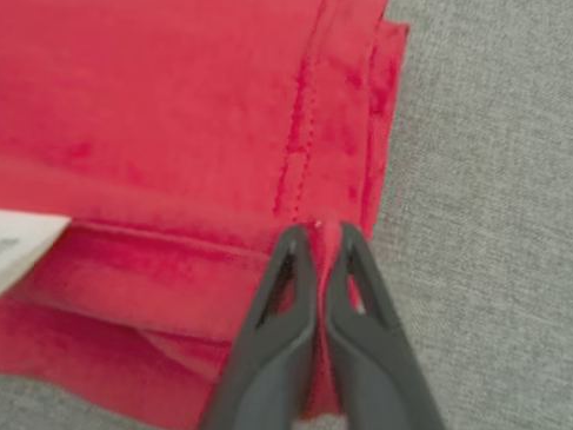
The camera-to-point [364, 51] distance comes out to 14cm.
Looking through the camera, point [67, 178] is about 13cm away.
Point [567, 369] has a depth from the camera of 14cm.
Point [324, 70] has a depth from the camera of 14cm.
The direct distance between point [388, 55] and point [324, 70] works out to 2cm.
